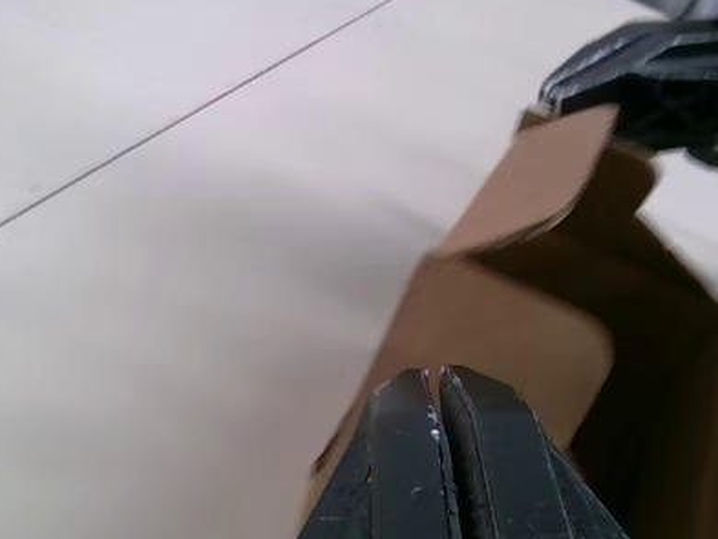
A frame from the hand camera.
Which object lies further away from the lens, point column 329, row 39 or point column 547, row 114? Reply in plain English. Depth comparison of point column 329, row 39 and point column 547, row 114: the farther is point column 329, row 39.
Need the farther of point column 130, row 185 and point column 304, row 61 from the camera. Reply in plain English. Comparing point column 304, row 61 and point column 130, row 185, the more distant object is point column 304, row 61.
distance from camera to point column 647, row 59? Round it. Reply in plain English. From where the picture was taken, point column 647, row 59 is about 7 inches away.
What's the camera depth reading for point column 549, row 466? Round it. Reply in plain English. From the lens, point column 549, row 466 is about 3 inches away.
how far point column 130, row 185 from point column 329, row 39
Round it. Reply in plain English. The distance separating point column 130, row 185 and point column 329, row 39 is roughly 7 inches.
